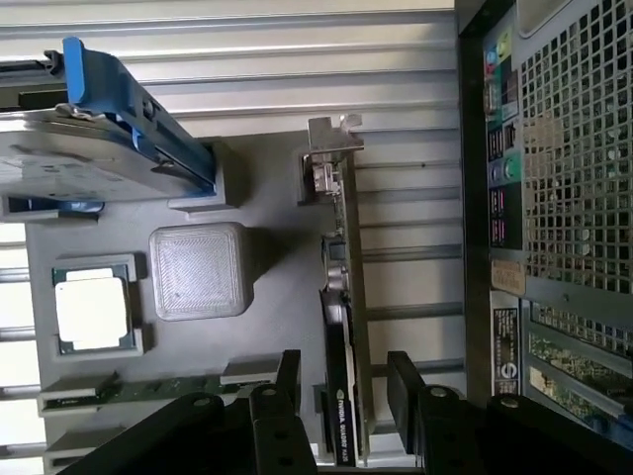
- Estimate the distance between the camera and the spot at pixel (130, 358). Give it in inches. Answer in JSON.
- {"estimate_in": 10.0}
- Between the silver hard drive at (89, 148) and the grey parts tray at (278, 227), which is nearer the lens? Answer in JSON.
- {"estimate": "silver hard drive"}
- Compare the depth of the memory stick at (149, 387) and the gpu at (341, 337); which is closer to the camera? Answer in JSON.
- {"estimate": "gpu"}
- Please report the distance between the lens and the square CPU chip at (91, 309). Give it in inches. Answer in JSON.
- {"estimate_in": 9.4}
